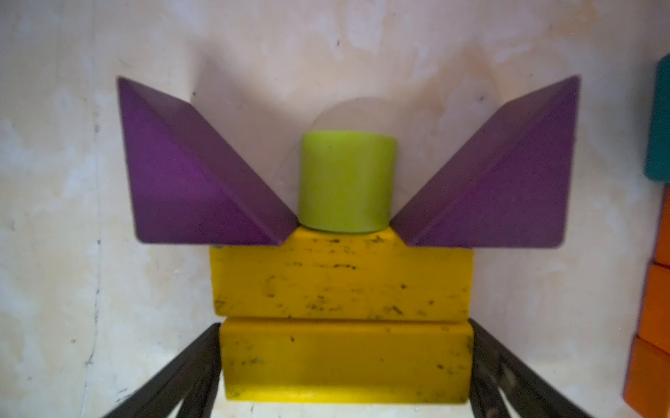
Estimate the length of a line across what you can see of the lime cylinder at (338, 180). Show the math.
True size ~ 3.1 cm
Edges: (300, 178), (392, 184)
Apparent size = sqrt((392 - 300)**2 + (184 - 178)**2) = 92 px
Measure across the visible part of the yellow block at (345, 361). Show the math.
True size ~ 8.6 cm
Edges: (222, 359), (471, 364)
Apparent size = sqrt((471 - 222)**2 + (364 - 359)**2) = 249 px
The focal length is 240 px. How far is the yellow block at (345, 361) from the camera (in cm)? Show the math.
Depth = focal length * true size / apparent size = 240 * 8.6 / 249 = 8.3 cm
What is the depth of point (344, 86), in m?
0.088
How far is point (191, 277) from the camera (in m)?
0.099
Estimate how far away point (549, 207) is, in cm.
6.1
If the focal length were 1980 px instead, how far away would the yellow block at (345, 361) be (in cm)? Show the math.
Depth = focal length * true size / apparent size = 1980 * 8.6 / 249 = 68.4 cm
